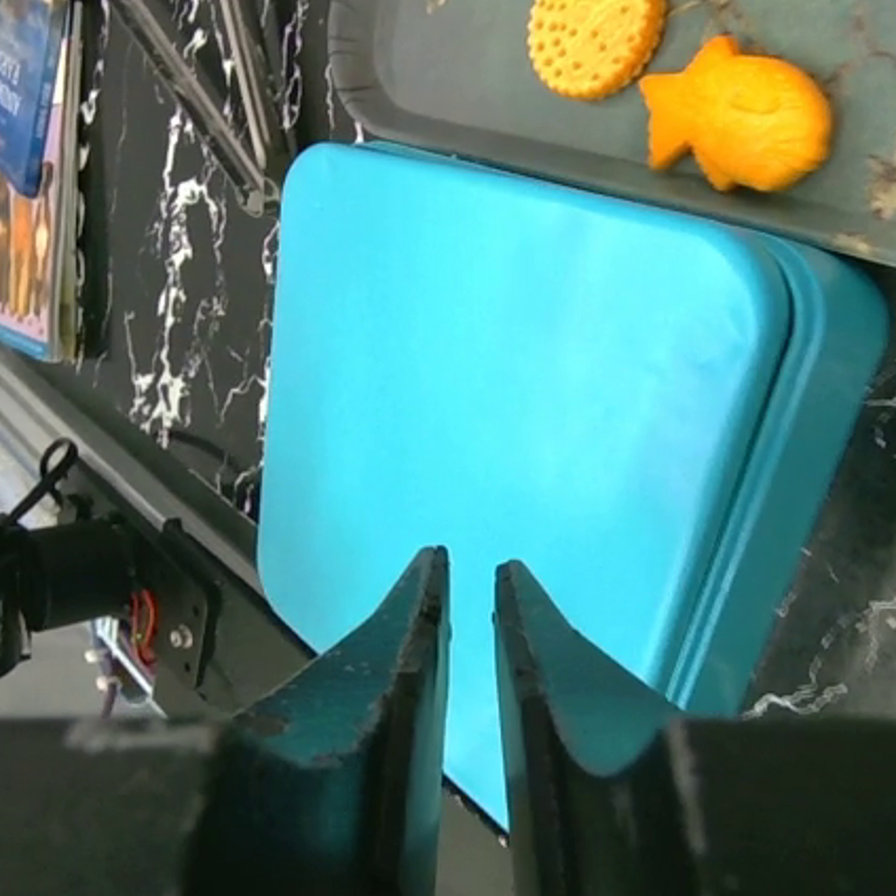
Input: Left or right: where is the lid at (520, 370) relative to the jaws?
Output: right
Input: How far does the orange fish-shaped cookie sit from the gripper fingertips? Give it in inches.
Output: 6.2
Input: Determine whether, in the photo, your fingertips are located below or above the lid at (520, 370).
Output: below
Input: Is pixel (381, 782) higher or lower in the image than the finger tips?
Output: lower
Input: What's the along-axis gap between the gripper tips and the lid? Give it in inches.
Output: 3.3
